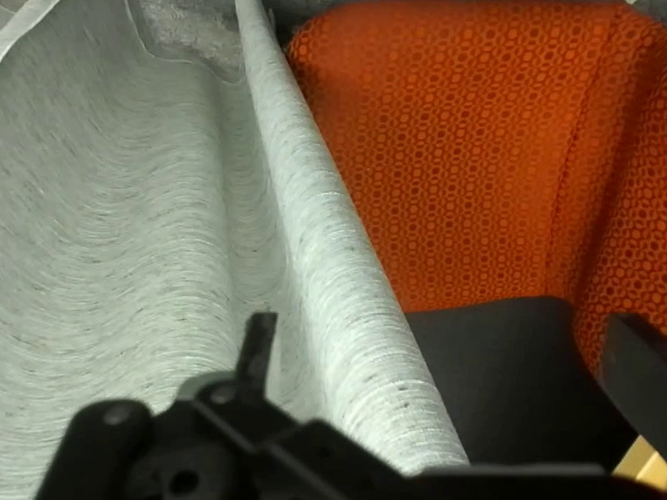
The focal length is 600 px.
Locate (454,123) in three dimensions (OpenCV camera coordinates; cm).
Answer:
(15.2, -16.0, 76.5)

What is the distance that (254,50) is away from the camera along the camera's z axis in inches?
29.27

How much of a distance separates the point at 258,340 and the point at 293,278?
0.324m

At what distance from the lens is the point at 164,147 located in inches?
25.89

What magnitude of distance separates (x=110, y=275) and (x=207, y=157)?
0.216 meters

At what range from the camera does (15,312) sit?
392 mm

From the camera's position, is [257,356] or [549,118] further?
[549,118]

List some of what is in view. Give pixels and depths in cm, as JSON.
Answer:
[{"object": "light grey curtain", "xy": [124, 229], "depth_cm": 52.2}, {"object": "orange chair", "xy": [452, 147], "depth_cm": 78.4}]

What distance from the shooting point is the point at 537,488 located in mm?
93

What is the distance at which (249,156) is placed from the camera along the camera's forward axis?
778 millimetres

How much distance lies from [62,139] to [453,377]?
715 millimetres

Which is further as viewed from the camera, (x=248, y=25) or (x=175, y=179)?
(x=248, y=25)

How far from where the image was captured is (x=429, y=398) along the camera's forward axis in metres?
0.288

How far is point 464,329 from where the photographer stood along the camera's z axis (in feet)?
3.126

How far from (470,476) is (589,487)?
1.8 centimetres

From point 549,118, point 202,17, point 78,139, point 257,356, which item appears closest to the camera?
point 257,356

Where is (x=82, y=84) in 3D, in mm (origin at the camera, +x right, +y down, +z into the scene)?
(-268, -176, 639)

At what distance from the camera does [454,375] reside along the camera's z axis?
100.9cm
